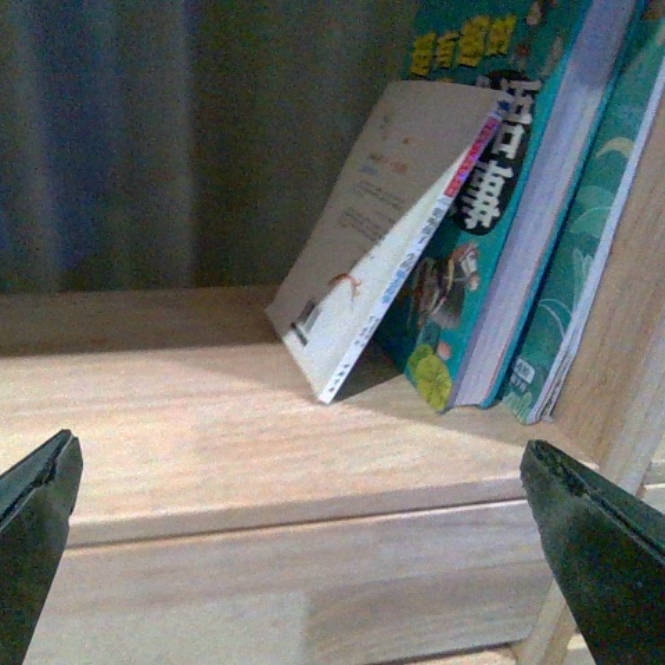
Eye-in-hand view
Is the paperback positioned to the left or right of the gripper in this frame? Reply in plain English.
From the hand's current position, the paperback is to the right.
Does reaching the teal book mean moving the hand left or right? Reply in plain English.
Horizontally, the teal book is offset from the gripper to the right.
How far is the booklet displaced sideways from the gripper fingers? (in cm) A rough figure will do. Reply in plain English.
With respect to the gripper tips, the lateral displacement of the booklet is 18 cm to the right.
